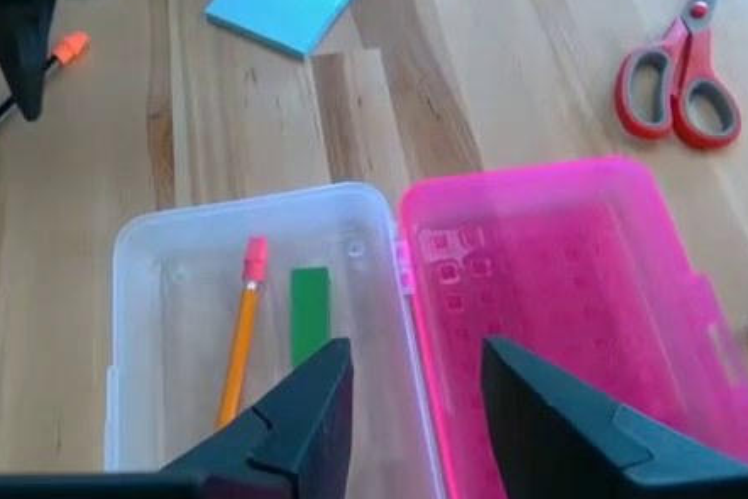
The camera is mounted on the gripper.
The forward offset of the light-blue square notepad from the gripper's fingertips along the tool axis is 30.2 cm.
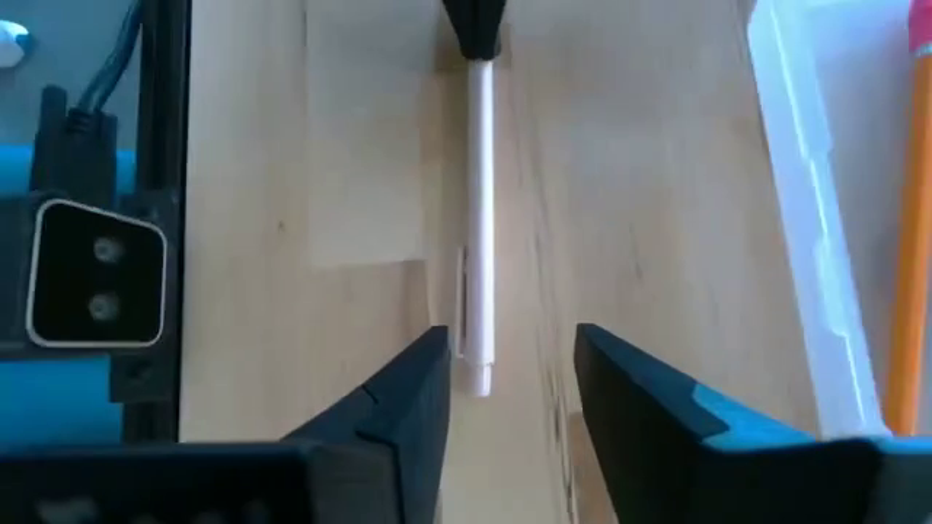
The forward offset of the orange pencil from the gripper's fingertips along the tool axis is 2.8 cm.
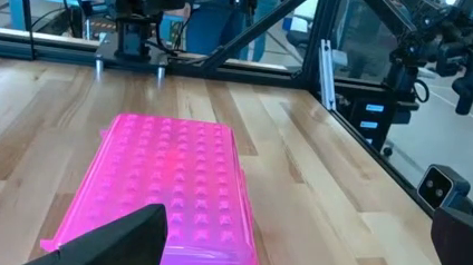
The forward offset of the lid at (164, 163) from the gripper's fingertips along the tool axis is 17.8 cm.
